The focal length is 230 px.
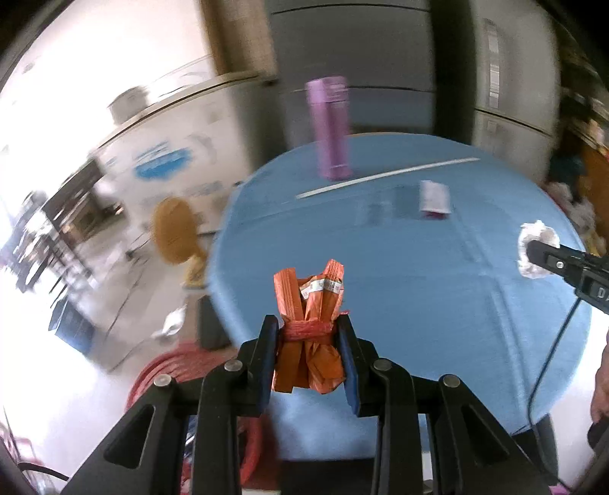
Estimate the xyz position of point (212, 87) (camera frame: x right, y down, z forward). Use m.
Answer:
(-0.384, -0.733, 0.725)

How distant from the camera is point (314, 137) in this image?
824mm

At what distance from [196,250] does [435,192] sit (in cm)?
112.2

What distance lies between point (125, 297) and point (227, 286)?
53.99 inches

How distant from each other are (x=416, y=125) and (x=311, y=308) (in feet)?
2.985

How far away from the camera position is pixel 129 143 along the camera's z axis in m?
0.903

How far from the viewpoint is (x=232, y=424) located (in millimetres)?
51

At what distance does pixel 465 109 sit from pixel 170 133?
4.640 ft

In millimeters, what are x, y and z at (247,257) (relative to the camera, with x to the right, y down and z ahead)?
(-86, -6, 352)

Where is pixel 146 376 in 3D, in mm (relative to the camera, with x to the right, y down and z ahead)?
(-263, 192, 288)

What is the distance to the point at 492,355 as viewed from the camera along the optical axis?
0.188 metres

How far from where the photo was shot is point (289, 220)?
0.403 meters

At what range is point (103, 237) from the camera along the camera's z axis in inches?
72.39

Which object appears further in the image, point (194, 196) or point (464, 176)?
point (194, 196)

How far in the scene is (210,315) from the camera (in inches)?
19.53

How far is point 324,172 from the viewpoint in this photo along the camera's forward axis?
1.582 ft

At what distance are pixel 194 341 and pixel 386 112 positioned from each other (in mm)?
944

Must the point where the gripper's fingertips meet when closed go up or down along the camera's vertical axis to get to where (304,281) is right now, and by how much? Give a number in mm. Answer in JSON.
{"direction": "up", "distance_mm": 24}

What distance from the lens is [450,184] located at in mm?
424

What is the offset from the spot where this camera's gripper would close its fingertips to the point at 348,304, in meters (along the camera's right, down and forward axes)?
(0.053, 0.018, 0.144)

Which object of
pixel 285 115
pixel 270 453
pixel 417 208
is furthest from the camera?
pixel 285 115

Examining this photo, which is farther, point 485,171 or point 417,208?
point 485,171

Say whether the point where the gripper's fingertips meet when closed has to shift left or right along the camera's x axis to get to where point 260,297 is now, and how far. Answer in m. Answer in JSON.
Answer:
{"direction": "left", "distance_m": 0.057}

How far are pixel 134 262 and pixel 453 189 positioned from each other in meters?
1.873

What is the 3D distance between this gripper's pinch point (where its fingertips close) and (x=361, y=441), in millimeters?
158

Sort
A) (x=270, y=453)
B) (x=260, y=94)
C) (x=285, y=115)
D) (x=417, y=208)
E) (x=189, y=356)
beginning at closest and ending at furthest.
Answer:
(x=270, y=453) < (x=189, y=356) < (x=417, y=208) < (x=285, y=115) < (x=260, y=94)
